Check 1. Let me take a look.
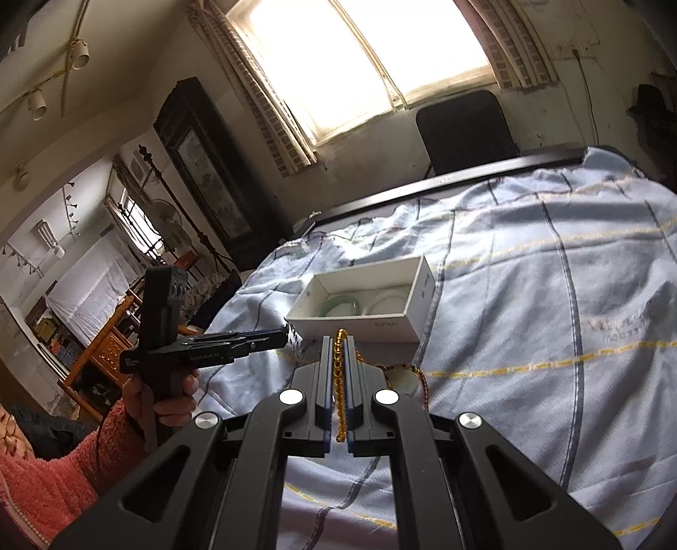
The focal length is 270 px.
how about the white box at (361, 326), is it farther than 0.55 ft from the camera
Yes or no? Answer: yes
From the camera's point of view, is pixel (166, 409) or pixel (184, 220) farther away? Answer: pixel (184, 220)
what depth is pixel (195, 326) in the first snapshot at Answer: 4.8 ft
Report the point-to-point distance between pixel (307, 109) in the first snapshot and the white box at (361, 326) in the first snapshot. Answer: 4.9 ft
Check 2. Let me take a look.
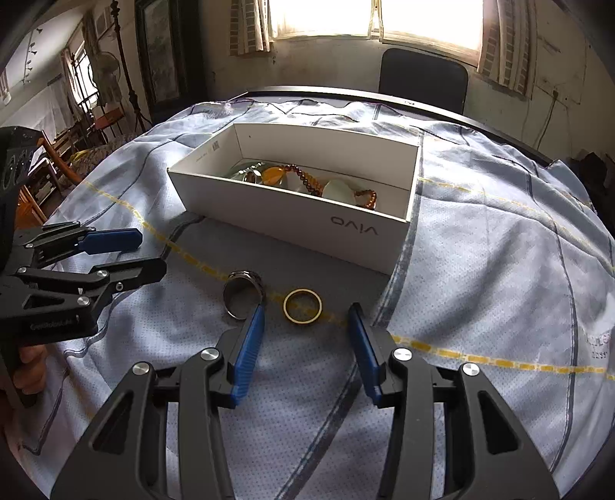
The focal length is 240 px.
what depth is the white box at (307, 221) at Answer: 0.4 ft
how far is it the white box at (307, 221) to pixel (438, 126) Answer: 1.2 ft
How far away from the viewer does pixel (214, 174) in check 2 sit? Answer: 0.7 ft
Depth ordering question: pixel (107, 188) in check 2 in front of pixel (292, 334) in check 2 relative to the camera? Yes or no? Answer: no
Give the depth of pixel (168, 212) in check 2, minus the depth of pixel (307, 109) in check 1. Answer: -3.8 ft
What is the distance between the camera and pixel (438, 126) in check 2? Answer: 1.0 ft
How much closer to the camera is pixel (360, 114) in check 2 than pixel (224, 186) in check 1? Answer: 4.3 ft
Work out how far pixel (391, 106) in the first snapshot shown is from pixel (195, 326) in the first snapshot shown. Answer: 5.4 ft
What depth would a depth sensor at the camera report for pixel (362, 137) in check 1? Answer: 4.3 ft
